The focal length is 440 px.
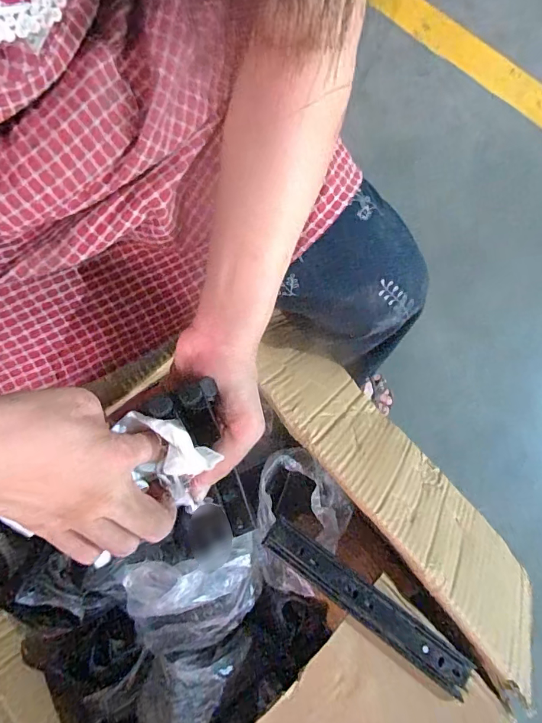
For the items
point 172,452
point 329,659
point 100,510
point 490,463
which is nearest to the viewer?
point 100,510

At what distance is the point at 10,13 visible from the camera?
21.3 cm

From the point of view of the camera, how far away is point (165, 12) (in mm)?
275

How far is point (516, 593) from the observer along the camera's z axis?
50.1 centimetres

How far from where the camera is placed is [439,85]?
104.7 cm

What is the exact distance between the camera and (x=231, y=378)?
321 mm

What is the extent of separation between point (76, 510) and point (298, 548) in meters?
0.252

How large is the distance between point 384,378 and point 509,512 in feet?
1.203

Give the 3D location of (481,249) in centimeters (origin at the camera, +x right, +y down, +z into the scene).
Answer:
(50.3, -26.8, 105.5)

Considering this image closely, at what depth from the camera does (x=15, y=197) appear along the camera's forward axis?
282mm

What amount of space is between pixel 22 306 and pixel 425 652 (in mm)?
481

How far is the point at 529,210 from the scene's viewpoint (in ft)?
3.499

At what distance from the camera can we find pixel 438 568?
0.439 m

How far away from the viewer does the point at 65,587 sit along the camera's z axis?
47.9cm

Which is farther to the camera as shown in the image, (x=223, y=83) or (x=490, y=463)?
(x=490, y=463)

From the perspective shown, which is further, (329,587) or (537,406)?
(537,406)

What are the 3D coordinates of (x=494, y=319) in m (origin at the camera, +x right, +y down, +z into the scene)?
(0.517, -0.096, 1.021)

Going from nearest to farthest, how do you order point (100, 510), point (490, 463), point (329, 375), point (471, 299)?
point (100, 510), point (329, 375), point (490, 463), point (471, 299)

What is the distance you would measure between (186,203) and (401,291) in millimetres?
205

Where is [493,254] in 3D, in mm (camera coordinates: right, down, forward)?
(534, -258, 1059)

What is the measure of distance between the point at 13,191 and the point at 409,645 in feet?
1.631

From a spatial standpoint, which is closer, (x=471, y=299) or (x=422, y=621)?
(x=422, y=621)

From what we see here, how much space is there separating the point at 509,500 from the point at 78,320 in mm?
886
